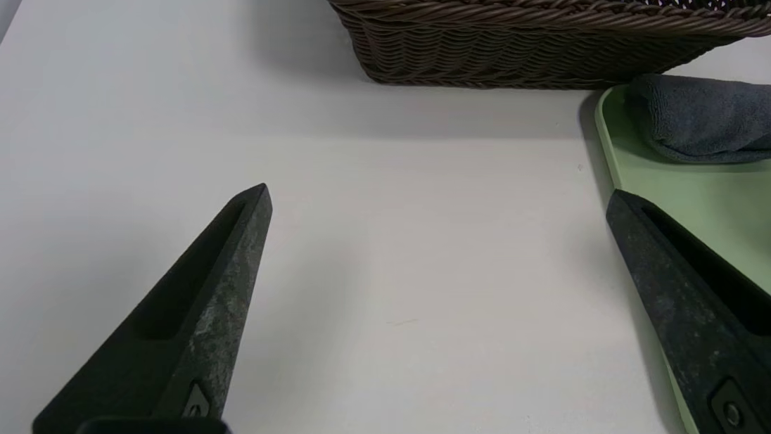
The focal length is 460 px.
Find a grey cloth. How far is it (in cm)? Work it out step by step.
Location: (708, 120)
Opposite edges: (722, 163), (729, 81)
Size in the image = √((729 − 722)² + (163 − 81)²) = 82 px
Real size ≈ 5.7 cm
Depth = focal length × real size ÷ size in the image = 460 × 5.7 ÷ 82 = 32.0 cm
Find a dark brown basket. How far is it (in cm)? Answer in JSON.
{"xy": [530, 24], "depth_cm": 25.1}
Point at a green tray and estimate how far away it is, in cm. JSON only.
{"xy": [748, 205], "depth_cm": 32.1}
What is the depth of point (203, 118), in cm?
31.1
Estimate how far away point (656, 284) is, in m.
0.103
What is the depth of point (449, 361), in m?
0.251
